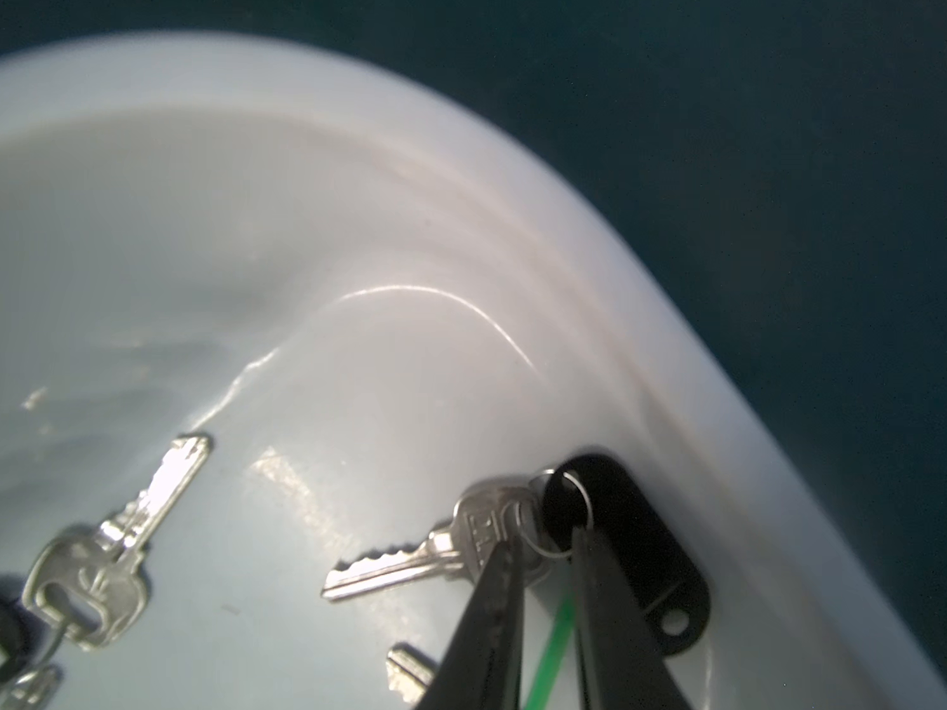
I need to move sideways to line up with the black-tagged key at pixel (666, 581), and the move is 0.022m right.
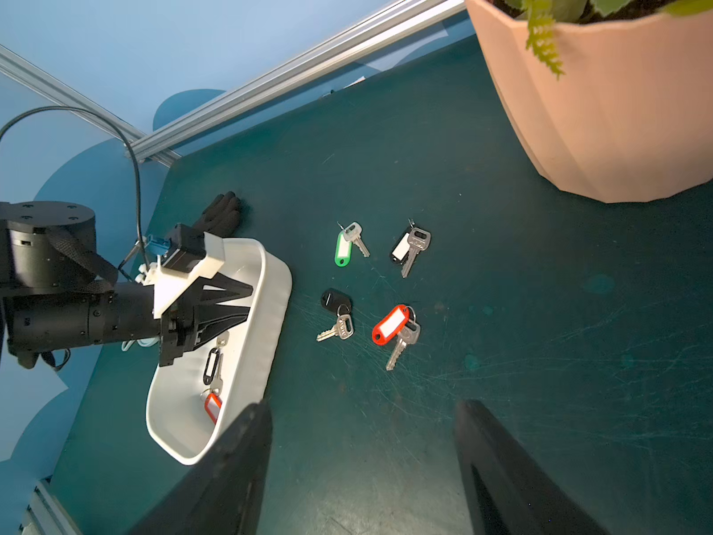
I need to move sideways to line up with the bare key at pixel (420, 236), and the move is 0.067m right.
